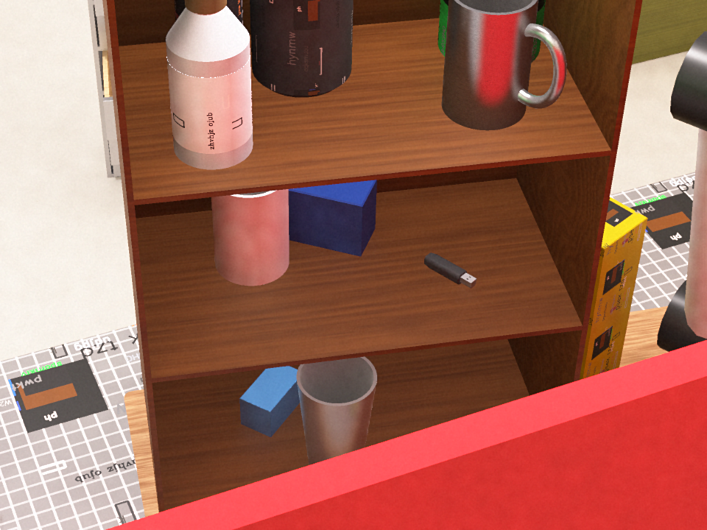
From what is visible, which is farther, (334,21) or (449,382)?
(449,382)

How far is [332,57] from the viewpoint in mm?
1187

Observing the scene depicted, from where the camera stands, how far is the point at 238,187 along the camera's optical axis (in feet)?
3.672

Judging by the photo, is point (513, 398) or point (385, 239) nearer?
point (385, 239)

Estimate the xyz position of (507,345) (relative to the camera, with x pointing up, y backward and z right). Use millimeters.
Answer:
(-83, -1535, 157)

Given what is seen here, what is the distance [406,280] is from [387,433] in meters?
0.188

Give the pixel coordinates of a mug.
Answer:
(251, 236)

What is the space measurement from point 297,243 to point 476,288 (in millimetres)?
169

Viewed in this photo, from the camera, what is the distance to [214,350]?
1.255 m

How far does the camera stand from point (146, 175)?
112.8 cm

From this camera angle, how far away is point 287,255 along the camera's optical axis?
1326 mm

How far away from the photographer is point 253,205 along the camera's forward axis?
1257 mm

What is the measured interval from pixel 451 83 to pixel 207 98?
20.0 cm

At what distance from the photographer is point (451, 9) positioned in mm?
1134

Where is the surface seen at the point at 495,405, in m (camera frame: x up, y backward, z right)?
(-0.138, -1.471, 0.139)

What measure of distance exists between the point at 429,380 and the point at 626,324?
0.201 m

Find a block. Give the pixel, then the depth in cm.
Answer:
(333,216), 132.7 cm

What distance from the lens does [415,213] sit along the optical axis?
4.586 feet

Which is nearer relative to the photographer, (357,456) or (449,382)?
(357,456)
